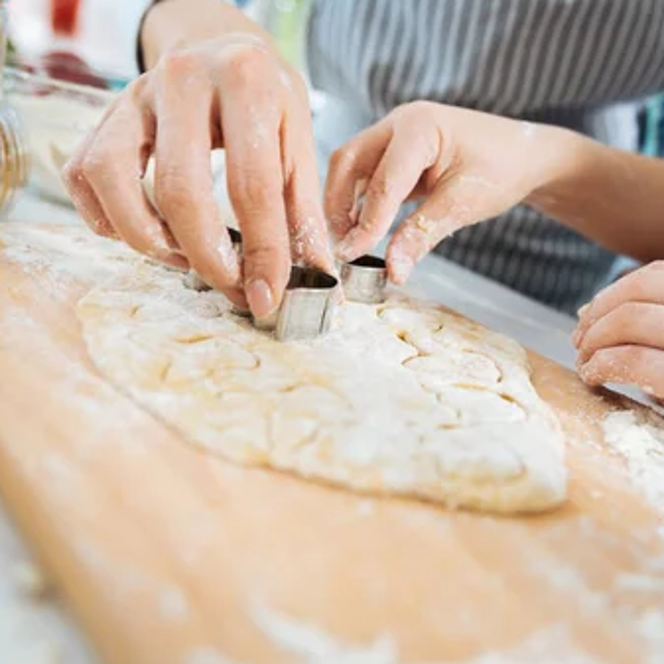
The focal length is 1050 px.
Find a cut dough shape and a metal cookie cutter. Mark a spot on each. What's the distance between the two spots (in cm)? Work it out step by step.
Cut dough shape: pixel (337, 393), depth ~ 39.4 cm
Metal cookie cutter: pixel (304, 306), depth ~ 42.8 cm
Offset in the image plane ~ 3.5 cm
Depth offset = 42.8 - 39.4 = 3.4 cm
Distance = sqrt(offset in the image plane**2 + depth offset**2) = sqrt(3.5**2 + 3.4**2) = 4.9 cm
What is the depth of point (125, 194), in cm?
42.6
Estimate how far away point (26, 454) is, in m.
0.318
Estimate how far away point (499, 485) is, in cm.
35.0
